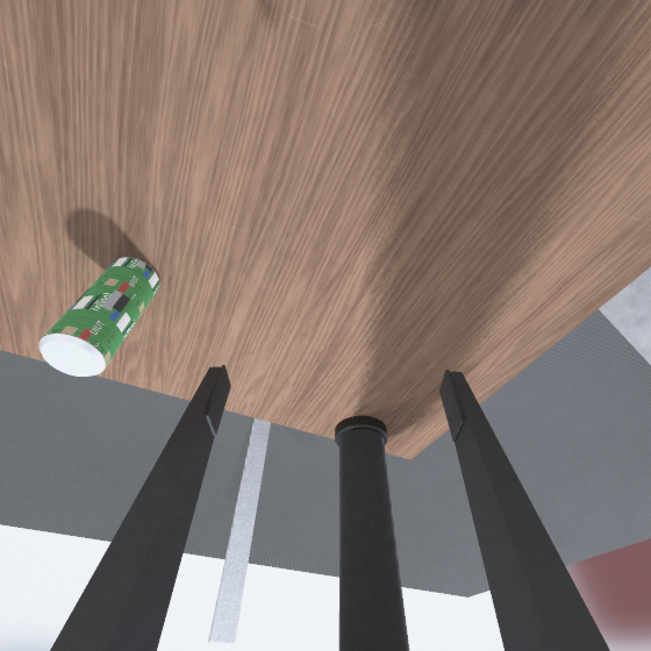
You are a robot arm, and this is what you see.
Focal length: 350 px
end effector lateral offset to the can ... 21 cm to the left
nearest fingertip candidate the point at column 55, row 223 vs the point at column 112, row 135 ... The point at column 112, row 135
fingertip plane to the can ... 13 cm
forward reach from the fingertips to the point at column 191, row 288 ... 23 cm
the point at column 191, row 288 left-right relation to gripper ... Left
